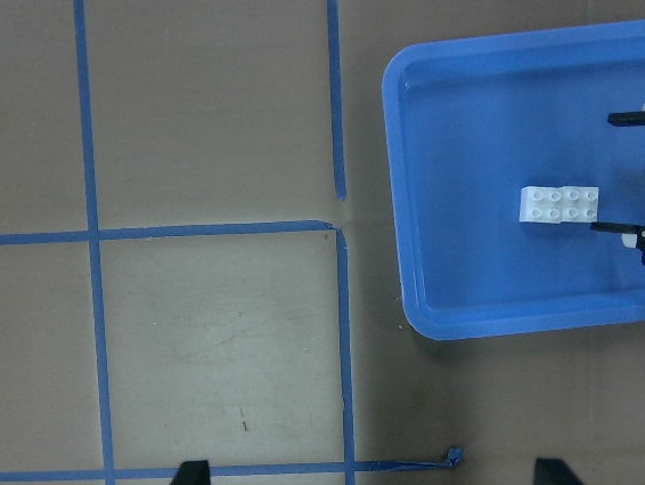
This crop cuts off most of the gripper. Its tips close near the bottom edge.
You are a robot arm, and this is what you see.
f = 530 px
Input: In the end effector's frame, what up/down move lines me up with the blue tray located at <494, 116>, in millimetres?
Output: Move 171 mm up.
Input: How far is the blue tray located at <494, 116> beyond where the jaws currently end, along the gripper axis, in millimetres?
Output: I'd say 358 mm.
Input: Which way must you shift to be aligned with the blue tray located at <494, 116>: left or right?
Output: Right, as far as I can tell.
